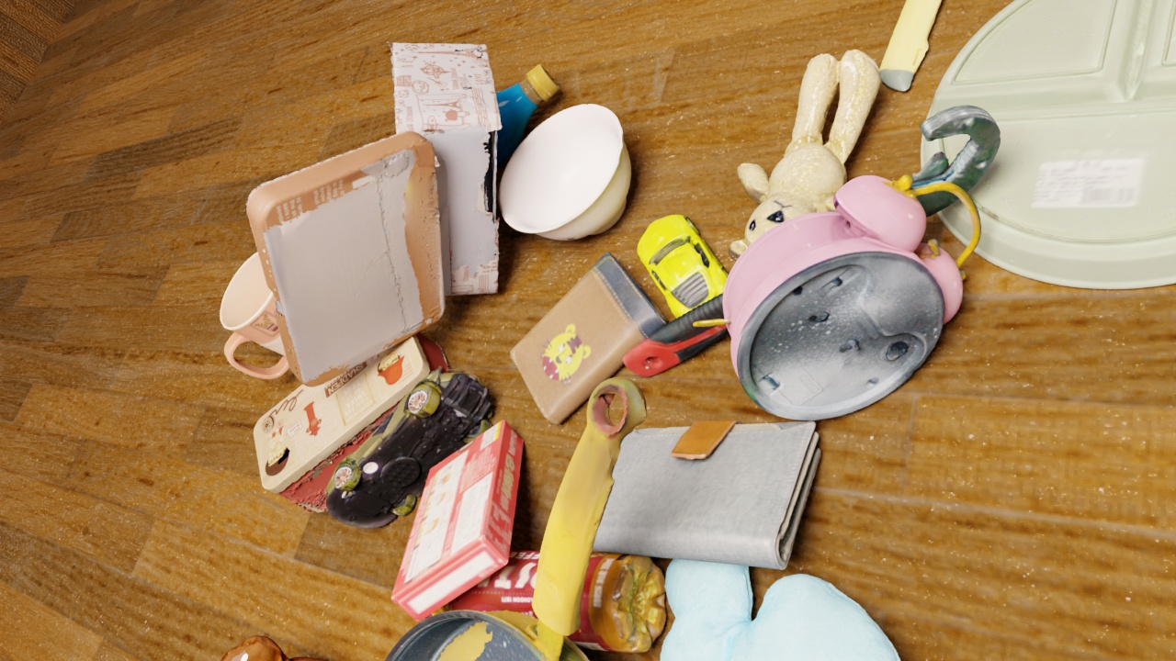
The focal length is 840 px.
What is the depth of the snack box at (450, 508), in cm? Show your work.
Endpoints: (498, 421), (441, 608)
Real span ~ 13.3 cm
Apparent span = sqrt((498 - 441)**2 + (608 - 421)**2) = 195 px
Distance = focal length * real span / apparent span = 840 * 13.3 / 195 = 57.3 cm
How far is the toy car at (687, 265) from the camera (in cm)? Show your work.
Endpoints: (655, 220), (703, 303)
Real span ~ 7.0 cm
Apparent span = sqrt((703 - 655)**2 + (303 - 220)**2) = 96 px
Distance = focal length * real span / apparent span = 840 * 7.0 / 96 = 61.2 cm
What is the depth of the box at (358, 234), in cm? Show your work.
Endpoints: (392, 45), (392, 347)
Real span ~ 23.3 cm
Apparent span = 347 - 45 = 302 px
Distance = focal length * real span / apparent span = 840 * 23.3 / 302 = 64.8 cm
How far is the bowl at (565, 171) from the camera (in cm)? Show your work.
Endpoints: (570, 106), (570, 240)
Real span ~ 10.8 cm
Apparent span = 240 - 106 = 134 px
Distance = focal length * real span / apparent span = 840 * 10.8 / 134 = 67.7 cm
